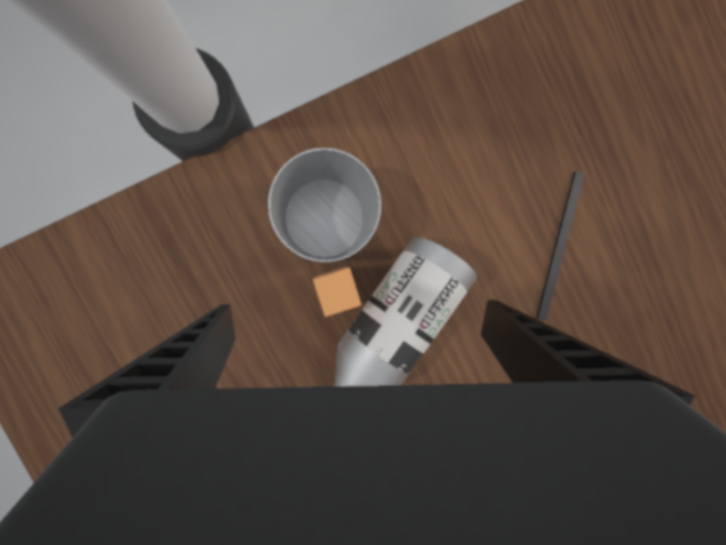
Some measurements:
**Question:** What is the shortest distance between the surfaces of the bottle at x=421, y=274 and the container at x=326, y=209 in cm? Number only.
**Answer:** 3.4

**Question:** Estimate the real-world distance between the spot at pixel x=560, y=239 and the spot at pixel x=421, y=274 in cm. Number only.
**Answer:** 17.0

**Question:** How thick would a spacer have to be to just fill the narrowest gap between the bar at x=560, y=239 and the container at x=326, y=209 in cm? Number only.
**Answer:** 19.0

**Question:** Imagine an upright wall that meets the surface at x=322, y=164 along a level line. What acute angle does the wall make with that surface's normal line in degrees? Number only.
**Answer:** 87

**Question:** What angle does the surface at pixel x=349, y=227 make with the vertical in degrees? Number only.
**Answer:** 90

